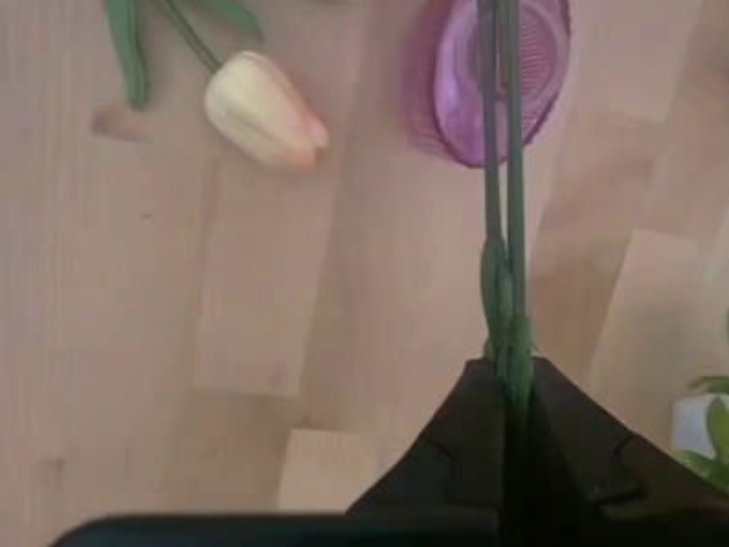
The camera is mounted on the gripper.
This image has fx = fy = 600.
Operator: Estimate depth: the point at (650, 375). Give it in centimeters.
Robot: 29.3 cm
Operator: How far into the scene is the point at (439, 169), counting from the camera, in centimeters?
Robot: 25.3 cm
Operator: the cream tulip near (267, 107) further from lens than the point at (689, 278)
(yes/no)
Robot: No
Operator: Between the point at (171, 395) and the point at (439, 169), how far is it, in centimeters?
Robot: 15.0 cm
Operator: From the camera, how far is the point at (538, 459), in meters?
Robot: 0.070 m
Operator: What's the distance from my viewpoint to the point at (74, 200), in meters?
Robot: 0.240 m
